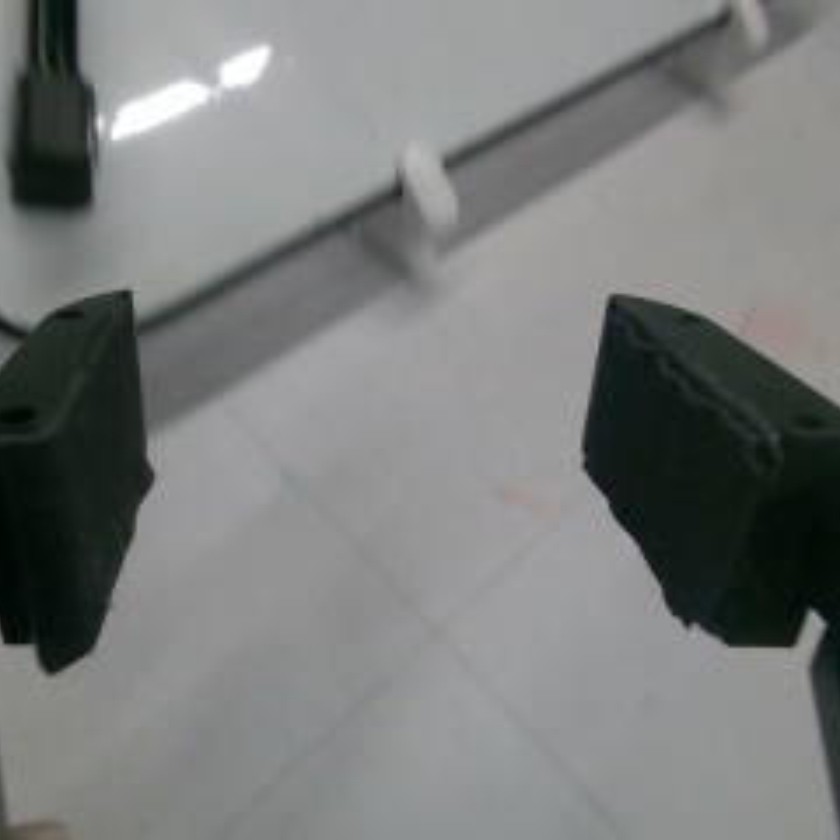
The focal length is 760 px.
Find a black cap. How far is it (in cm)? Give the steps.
Position in the image: (50, 141)
Edge pixels: (54, 75), (54, 204)
Size in pixels = 204 - 75 = 129 px
Physical size ≈ 2.6 cm
Depth = focal length · physical size / size in pixels = 760 · 2.6 / 129 = 15.3 cm
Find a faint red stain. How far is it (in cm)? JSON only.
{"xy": [523, 502], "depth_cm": 18.9}
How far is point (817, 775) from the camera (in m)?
0.160
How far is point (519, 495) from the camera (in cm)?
19.0
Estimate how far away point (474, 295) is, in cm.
22.5
